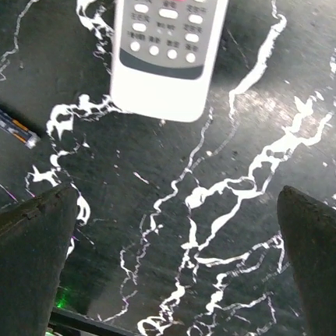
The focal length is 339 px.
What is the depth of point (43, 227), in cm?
11.7
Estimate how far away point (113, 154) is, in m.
0.229
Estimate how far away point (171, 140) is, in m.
0.219
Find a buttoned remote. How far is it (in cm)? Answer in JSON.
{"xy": [172, 37], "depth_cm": 16.9}
